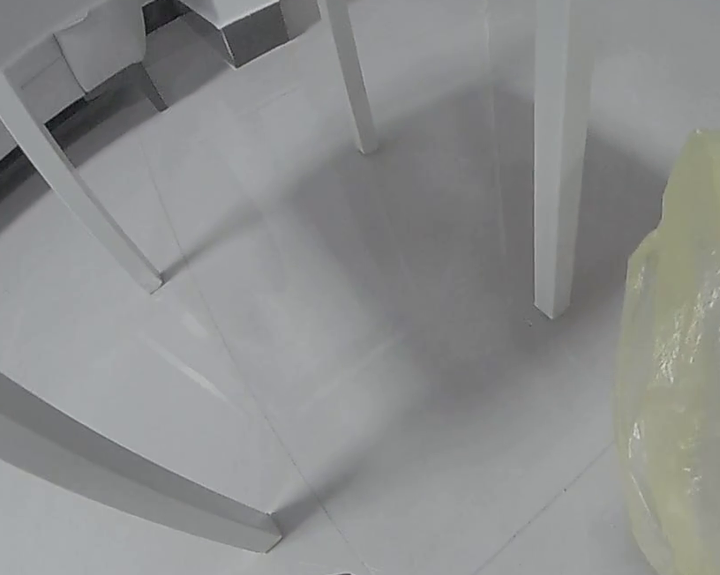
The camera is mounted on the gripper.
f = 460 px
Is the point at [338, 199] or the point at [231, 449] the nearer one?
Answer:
point at [231, 449]
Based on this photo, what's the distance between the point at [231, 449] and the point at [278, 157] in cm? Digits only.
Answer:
44.0
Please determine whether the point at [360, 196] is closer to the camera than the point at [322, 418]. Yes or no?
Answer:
No
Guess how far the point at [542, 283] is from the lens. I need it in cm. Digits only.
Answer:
38.2
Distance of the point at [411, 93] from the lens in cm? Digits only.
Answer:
74.1
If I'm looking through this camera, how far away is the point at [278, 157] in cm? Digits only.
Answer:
71.7
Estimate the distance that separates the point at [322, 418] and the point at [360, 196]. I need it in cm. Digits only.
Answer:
29.5
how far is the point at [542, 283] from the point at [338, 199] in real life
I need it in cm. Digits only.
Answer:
31.3
